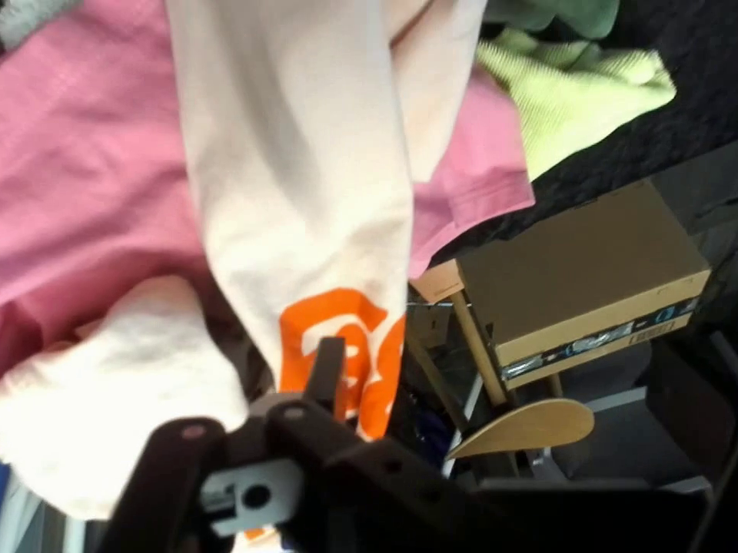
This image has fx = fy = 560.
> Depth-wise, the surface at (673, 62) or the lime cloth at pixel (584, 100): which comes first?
lime cloth at pixel (584, 100)
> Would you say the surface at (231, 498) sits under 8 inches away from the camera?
Yes
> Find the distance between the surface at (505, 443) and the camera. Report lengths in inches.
60.3
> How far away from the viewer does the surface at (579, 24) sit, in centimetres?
30.6
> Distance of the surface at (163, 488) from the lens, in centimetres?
9.3
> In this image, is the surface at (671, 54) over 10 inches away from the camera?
Yes
